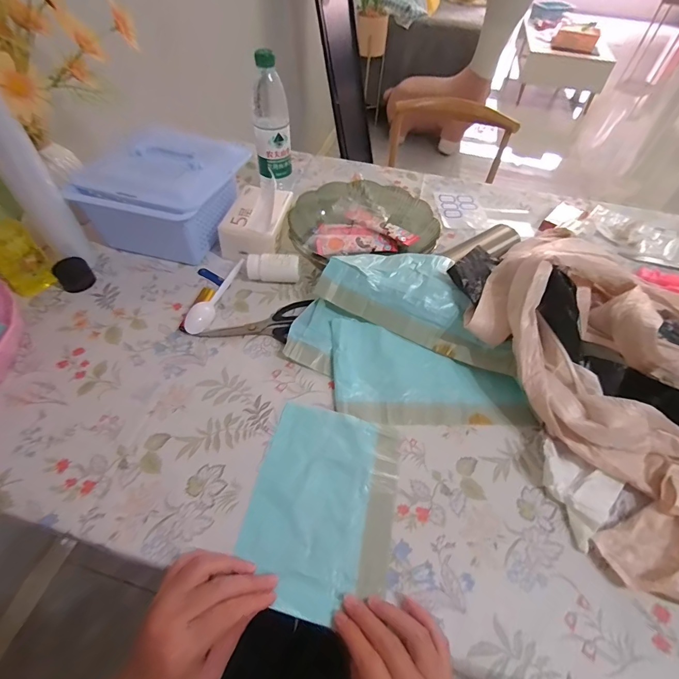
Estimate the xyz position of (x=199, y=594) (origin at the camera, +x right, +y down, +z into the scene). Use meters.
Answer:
(-0.116, 0.211, 0.307)

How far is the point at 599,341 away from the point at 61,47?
2.715ft

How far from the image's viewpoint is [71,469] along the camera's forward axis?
39.5cm

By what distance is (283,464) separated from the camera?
40.3 cm

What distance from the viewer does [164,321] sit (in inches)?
20.84

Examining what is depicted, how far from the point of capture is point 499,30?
1.961 m

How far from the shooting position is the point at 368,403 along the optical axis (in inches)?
17.79

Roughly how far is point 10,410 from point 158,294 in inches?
8.99

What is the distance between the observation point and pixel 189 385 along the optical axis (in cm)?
46.5

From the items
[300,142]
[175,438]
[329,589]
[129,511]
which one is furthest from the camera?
[300,142]

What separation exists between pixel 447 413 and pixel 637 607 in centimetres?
24.1

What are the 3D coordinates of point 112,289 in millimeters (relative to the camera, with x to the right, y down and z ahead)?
(-347, -76, 566)

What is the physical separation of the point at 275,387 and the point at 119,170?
429 mm

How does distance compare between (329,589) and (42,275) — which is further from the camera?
(42,275)

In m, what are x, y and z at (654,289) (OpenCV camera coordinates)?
(0.410, -0.065, 0.482)

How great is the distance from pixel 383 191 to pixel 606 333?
16.90 inches

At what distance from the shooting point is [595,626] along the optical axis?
33.0 centimetres

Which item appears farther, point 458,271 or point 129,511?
point 458,271

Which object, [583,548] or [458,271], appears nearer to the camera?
[583,548]

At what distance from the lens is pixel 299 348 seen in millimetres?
489

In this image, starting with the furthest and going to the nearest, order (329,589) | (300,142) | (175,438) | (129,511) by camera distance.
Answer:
(300,142)
(175,438)
(129,511)
(329,589)

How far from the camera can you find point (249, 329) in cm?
51.4

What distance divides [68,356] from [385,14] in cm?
271.9
